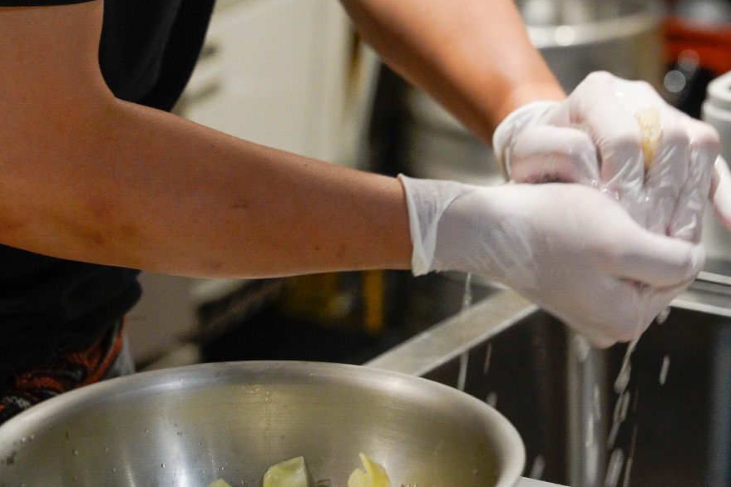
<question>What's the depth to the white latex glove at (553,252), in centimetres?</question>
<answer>About 109.0 cm</answer>
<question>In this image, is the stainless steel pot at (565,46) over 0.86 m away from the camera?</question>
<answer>Yes</answer>
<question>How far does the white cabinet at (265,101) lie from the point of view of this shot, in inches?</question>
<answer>About 79.8 in</answer>
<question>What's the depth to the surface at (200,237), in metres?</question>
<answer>About 1.045 m</answer>
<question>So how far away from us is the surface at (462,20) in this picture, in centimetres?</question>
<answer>About 122.8 cm</answer>
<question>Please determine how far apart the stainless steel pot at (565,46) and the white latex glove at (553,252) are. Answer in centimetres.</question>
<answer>About 73.1 cm</answer>
